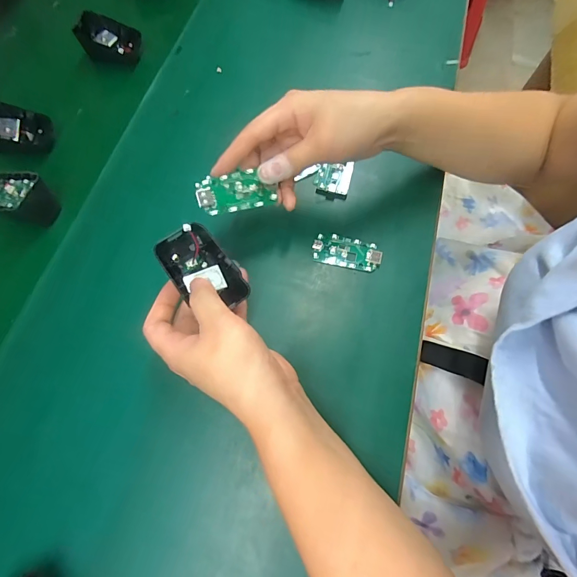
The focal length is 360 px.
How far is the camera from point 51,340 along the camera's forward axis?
12.29 inches

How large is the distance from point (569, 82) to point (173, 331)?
0.572 meters

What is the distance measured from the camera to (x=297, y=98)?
26.8 centimetres

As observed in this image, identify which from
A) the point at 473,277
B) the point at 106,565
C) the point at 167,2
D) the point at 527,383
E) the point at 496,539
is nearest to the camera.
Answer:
the point at 527,383

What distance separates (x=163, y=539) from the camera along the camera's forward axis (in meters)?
0.257

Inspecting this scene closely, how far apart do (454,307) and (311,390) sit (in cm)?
18.3

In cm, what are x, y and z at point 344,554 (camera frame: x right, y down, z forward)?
(3.0, 14.4, 19.4)

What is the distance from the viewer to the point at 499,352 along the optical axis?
22.4cm

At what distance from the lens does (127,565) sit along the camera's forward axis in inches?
9.84

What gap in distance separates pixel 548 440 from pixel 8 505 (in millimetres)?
362

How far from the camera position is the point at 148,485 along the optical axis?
273 millimetres

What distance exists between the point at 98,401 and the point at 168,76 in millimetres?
360

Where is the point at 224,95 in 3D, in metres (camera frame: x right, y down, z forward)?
(-0.077, -0.233, 0.434)

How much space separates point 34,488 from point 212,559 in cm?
14.5

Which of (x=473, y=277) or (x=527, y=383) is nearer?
(x=527, y=383)

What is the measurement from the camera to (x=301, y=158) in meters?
0.282

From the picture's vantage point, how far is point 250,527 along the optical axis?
0.854ft

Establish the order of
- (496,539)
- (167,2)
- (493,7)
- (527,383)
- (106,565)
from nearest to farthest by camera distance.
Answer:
(527,383) < (106,565) < (496,539) < (167,2) < (493,7)

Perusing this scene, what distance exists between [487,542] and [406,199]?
316 mm

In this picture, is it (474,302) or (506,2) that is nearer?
(474,302)

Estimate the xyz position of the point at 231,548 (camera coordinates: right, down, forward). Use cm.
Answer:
(-4.0, 18.4, 25.4)

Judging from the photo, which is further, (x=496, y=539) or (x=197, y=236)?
(x=496, y=539)

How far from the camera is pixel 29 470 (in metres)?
0.277
